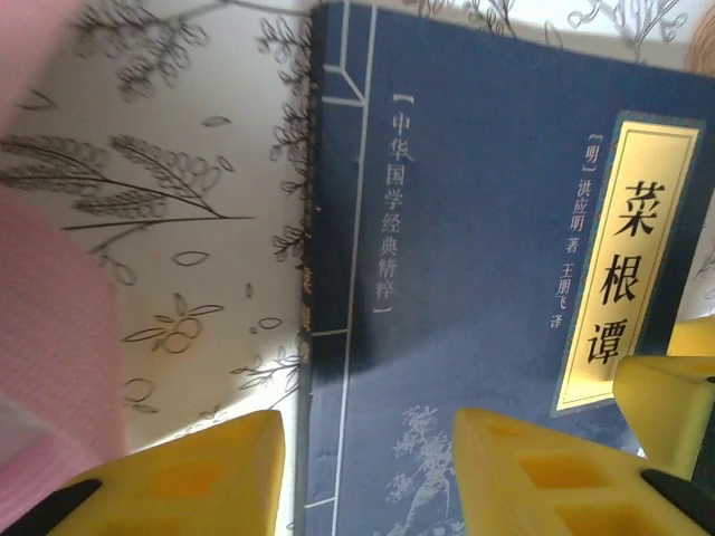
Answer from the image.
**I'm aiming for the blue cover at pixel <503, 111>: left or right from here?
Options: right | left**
right

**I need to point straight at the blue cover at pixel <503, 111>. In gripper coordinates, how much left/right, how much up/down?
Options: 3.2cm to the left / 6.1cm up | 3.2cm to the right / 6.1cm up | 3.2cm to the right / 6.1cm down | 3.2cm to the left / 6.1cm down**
3.2cm to the right / 6.1cm up

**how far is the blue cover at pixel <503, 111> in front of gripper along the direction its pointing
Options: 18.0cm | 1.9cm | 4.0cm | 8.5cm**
4.0cm

